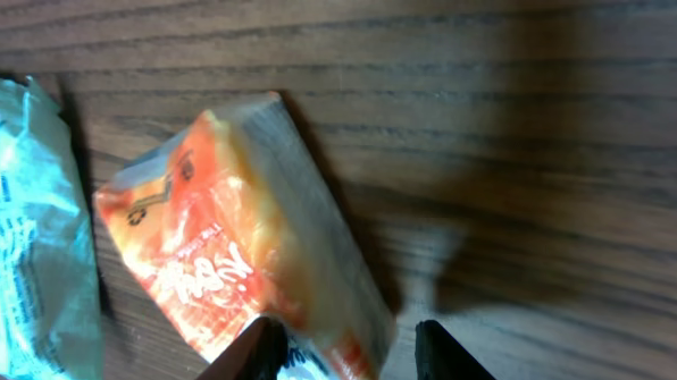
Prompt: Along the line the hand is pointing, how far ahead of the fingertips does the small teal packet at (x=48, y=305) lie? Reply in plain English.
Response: To be level with the small teal packet at (x=48, y=305), the gripper must still advance 0.032 m.

